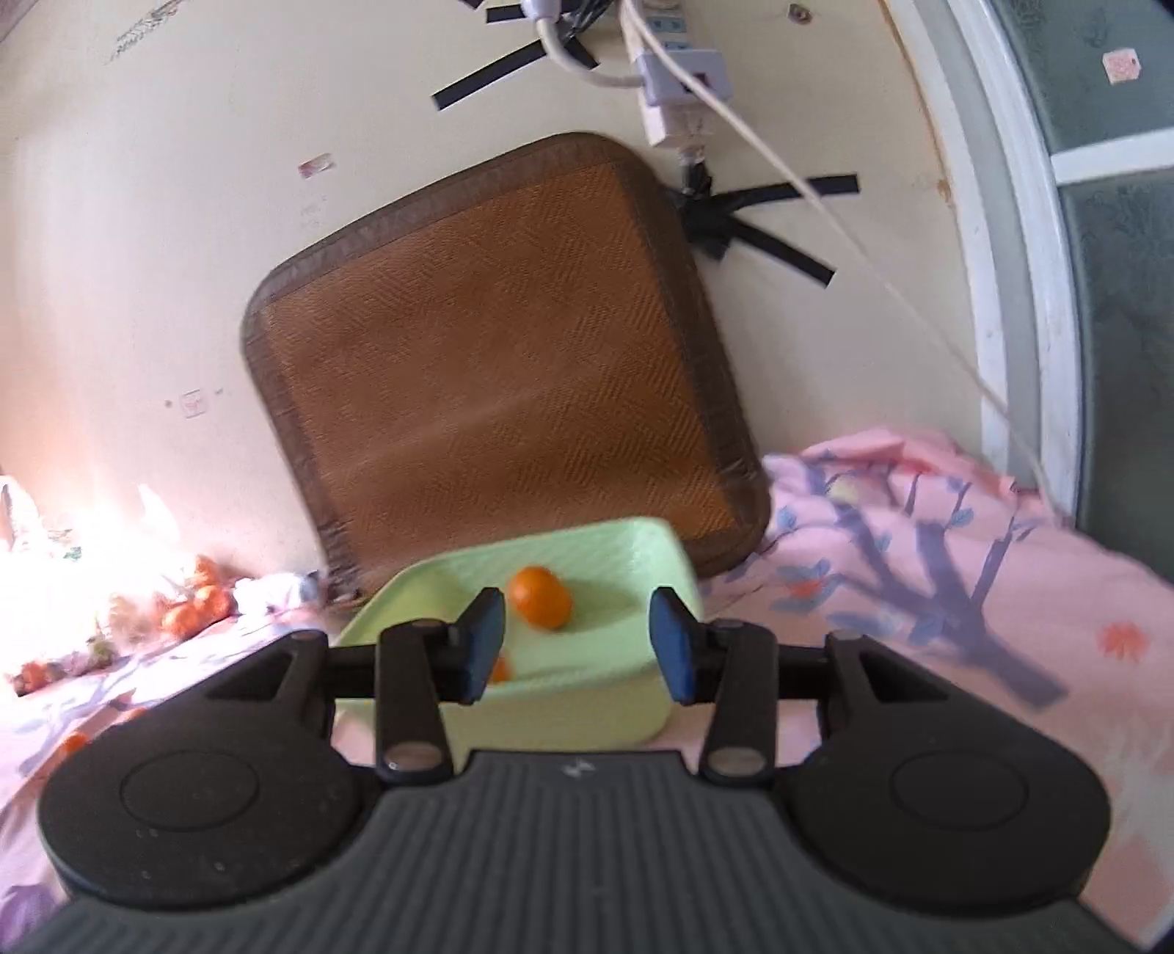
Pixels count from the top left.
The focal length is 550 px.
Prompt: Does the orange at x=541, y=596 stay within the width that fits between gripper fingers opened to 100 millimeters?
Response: Yep

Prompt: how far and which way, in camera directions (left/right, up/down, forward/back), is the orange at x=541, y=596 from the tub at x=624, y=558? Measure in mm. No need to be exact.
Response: Left: 49 millimeters; down: 22 millimeters; back: 8 millimeters

